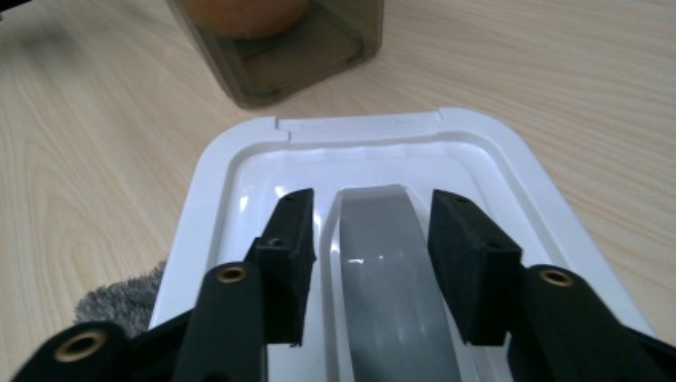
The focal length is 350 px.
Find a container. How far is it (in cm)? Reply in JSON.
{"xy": [275, 43], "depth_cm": 21.5}
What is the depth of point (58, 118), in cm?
27.9
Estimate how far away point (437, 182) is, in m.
0.174
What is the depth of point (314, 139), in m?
0.182
